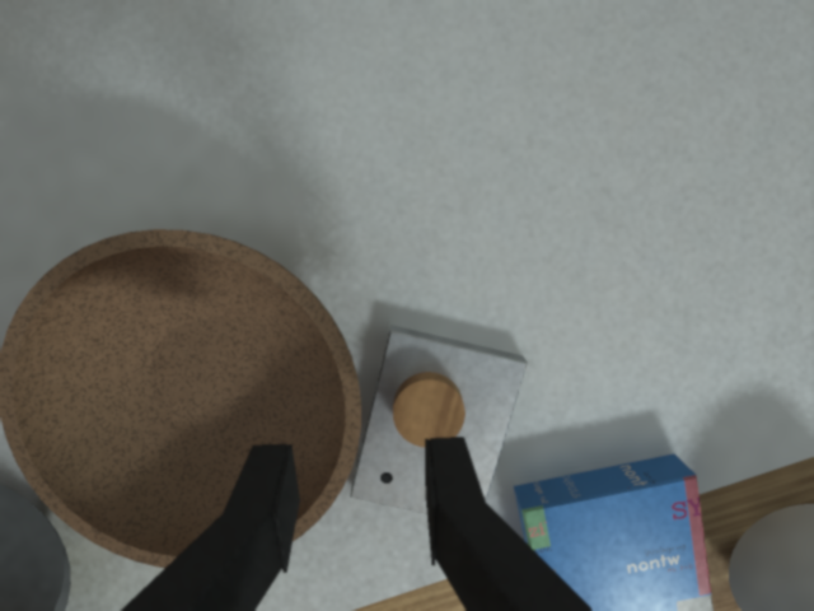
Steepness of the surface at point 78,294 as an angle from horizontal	59 degrees
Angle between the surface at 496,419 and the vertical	90 degrees
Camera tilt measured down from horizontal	78 degrees
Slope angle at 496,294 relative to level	0 degrees
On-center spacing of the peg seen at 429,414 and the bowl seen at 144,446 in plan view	75 mm
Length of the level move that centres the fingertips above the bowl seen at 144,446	56 mm
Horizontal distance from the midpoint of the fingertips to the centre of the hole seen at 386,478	27 mm
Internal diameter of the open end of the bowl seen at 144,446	99 mm
